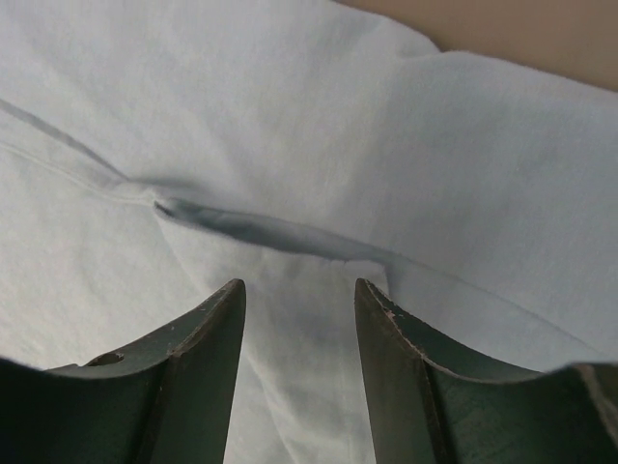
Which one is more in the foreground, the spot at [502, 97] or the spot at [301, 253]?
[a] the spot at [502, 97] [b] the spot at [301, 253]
[a] the spot at [502, 97]
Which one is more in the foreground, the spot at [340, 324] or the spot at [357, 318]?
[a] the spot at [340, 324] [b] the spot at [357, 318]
[b] the spot at [357, 318]
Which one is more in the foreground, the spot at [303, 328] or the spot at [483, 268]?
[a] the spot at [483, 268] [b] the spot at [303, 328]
[a] the spot at [483, 268]
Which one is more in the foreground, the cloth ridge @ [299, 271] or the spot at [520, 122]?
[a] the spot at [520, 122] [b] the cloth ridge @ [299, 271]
[a] the spot at [520, 122]
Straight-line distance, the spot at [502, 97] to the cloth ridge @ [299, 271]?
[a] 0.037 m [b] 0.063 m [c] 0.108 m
[c] 0.108 m
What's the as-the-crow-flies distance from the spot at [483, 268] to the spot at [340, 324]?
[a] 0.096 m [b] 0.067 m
[b] 0.067 m
